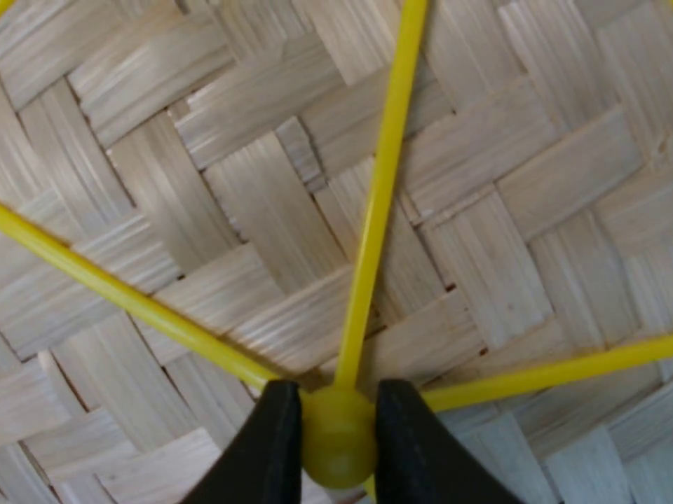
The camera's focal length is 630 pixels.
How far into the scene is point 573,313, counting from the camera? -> The depth is 12.7 centimeters.
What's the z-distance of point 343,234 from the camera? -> 12.3 centimeters or so.
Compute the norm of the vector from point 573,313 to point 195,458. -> Straight line: 8.2 centimeters.
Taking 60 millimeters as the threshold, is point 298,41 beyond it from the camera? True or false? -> true
